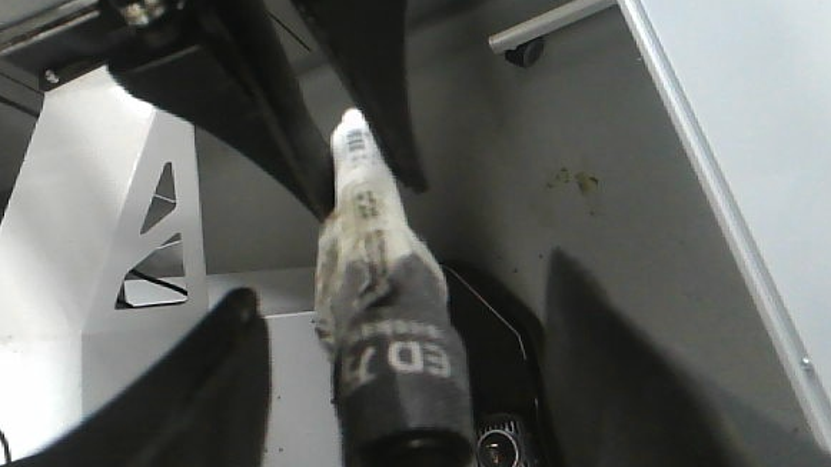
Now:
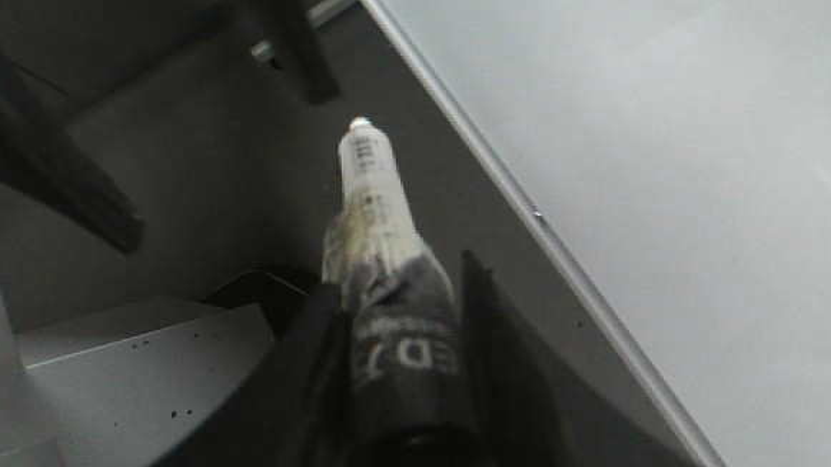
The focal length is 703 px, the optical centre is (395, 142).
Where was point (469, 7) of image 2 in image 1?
[778, 81]
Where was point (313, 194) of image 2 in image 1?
[518, 200]
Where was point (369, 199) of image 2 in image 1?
moved
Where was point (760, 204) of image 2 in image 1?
out of view
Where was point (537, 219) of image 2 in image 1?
[802, 366]
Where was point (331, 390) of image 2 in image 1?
on the gripper
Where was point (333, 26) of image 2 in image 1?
[580, 27]
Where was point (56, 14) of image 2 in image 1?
out of view
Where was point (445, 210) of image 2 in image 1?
[660, 256]
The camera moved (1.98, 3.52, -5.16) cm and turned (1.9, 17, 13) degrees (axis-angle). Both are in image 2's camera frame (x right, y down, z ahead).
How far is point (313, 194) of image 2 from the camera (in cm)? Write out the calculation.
Same point in image 1: (518, 200)
Lens distortion: small
With the camera's turn undone = (518, 200) rotated by (-1.9, -17, -13) degrees = (322, 217)
Parallax in y = 217 - 194 = 23 px
Pixels from centre = 217 - 142 = 75 px
Depth = (focal length * move down - pixels from centre * move ahead) / parallax = (703 * 3.52 - 75 * (-5.16)) / 23 = (2474.56 - (-387)) / 23 = 2861.56 / 23 = 124.4 cm
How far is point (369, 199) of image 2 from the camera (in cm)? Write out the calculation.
Same point in image 1: it moved, so can't triangulate
Estimated depth: about 14.1 cm
